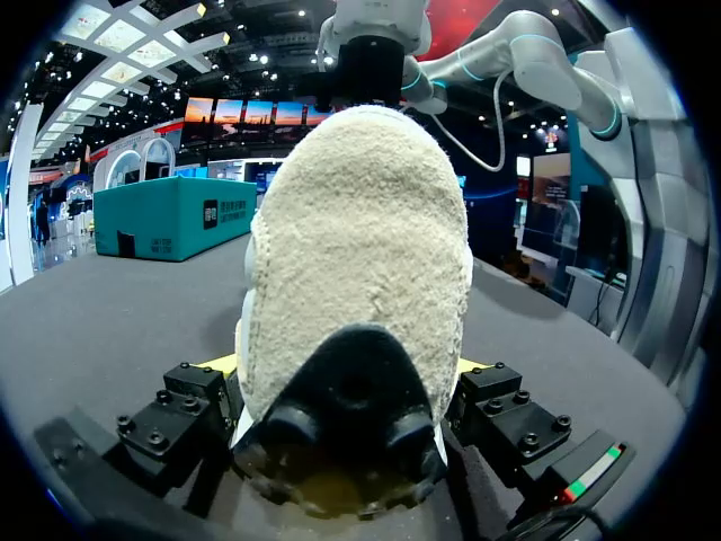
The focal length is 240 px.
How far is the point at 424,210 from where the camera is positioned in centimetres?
7.1

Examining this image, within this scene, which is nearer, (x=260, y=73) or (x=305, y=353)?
(x=305, y=353)

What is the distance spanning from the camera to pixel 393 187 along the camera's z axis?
6.9 cm

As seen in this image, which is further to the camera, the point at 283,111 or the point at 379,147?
the point at 283,111

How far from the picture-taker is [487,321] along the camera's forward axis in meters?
0.216

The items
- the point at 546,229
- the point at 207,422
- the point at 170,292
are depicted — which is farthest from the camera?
the point at 546,229

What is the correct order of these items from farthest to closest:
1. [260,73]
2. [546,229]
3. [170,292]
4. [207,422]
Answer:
[260,73] > [546,229] > [170,292] > [207,422]

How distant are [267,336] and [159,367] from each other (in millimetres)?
119

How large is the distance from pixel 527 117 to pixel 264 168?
5781mm

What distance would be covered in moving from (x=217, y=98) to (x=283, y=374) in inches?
254.17

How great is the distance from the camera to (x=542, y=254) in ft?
11.962

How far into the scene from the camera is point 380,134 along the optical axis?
2.73 inches

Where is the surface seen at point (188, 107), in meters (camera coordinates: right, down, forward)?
(-4.053, -3.995, 3.848)

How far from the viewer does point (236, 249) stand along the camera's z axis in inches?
16.71

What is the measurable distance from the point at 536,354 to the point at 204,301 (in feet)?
1.050

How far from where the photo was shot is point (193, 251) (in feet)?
1.155

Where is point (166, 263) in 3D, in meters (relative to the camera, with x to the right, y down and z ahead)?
(-0.308, -0.008, 0.308)

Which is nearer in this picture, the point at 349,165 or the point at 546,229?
the point at 349,165

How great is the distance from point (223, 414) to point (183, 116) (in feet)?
22.386

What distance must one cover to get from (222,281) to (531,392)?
1.083 ft

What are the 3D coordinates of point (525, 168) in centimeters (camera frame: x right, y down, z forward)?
(335.4, -192.3, 339.3)

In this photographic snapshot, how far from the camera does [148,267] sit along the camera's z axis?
0.277 metres

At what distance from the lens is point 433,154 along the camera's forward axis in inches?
2.85
